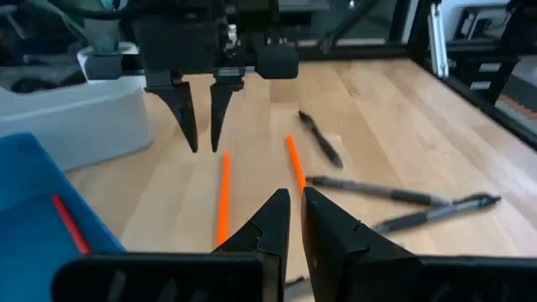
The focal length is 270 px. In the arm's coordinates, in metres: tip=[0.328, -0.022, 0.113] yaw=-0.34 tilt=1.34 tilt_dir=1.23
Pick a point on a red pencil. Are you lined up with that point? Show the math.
Red pencil: pixel (80, 243)
Going straight down, the gripper lands: below the image
Offset right in the image ≈ -0.176 m
Offset up in the image ≈ 0.069 m
Image right, in the arm's axes = (cos(yaw), sin(yaw)) = (cos(-0.34), sin(-0.34)) = (0.943, -0.333)
Image up, in the arm's axes = (-sin(yaw), cos(yaw)) = (0.333, 0.943)
Move = offset right · image right + offset up · image up = -0.176 · (0.943, -0.333) + 0.069 · (0.333, 0.943) = (-0.143, 0.124) m
Target = tip + move = (0.328, -0.022) + (-0.143, 0.124) = (0.185, 0.102) m
Length of the move = √((-0.143)² + 0.124²) = 0.189 m
Lined up (within 0.02 m)? 0.189 ≥ 0.02, so no
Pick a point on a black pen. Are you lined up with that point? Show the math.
Black pen: pixel (478, 201)
Going straight down, the gripper lands: below the image
Offset right in the image ≈ 0.187 m
Offset up in the image ≈ 0.110 m
Image right, in the arm's axes = (cos(yaw), sin(yaw)) = (cos(-0.34), sin(-0.34)) = (0.943, -0.333)
Image up, in the arm's axes = (-sin(yaw), cos(yaw)) = (0.333, 0.943)
Move = offset right · image right + offset up · image up = 0.187 · (0.943, -0.333) + 0.110 · (0.333, 0.943) = (0.213, 0.041) m
Target = tip + move = (0.328, -0.022) + (0.213, 0.041) = (0.541, 0.019) m
Length of the move = √(0.213² + 0.041²) = 0.217 m
Lined up (within 0.02 m)? 0.217 ≥ 0.02, so no
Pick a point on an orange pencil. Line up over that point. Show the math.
Orange pencil: pixel (226, 167)
Going straight down, the gripper lands: below the image
Offset right in the image ≈ -0.064 m
Offset up in the image ≈ 0.179 m
Image right, in the arm's axes = (cos(yaw), sin(yaw)) = (cos(-0.34), sin(-0.34)) = (0.943, -0.333)
Image up, in the arm's axes = (-sin(yaw), cos(yaw)) = (0.333, 0.943)
Move = offset right · image right + offset up · image up = -0.064 · (0.943, -0.333) + 0.179 · (0.333, 0.943) = (-0.001, 0.190) m
Target = tip + move = (0.328, -0.022) + (-0.001, 0.190) = (0.327, 0.168) m
Length of the move = √((-0.001)² + 0.190²) = 0.190 m
Lined up before the move (within 0.02 m)? 0.190 ≥ 0.02, so no
